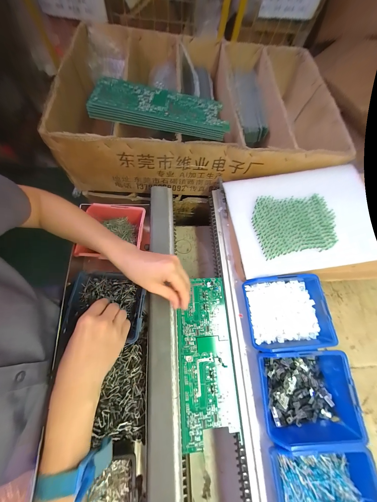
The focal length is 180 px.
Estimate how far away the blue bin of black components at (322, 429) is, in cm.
29.2
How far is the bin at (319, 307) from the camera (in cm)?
32.9
